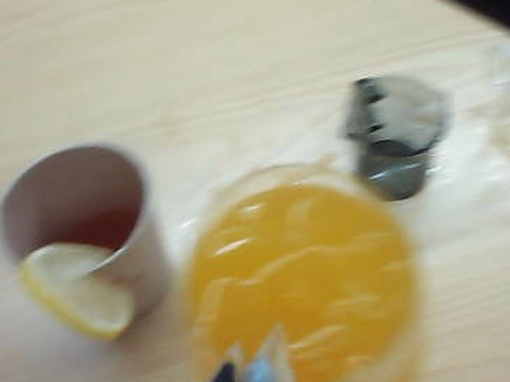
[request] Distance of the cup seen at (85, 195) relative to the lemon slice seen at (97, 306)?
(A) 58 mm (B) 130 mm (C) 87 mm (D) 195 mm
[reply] C
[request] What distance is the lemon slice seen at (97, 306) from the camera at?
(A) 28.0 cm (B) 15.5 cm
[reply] A
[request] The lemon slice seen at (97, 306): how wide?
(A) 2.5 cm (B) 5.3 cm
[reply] B
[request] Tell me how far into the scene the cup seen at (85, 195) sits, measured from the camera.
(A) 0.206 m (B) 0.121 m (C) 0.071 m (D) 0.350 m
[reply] D
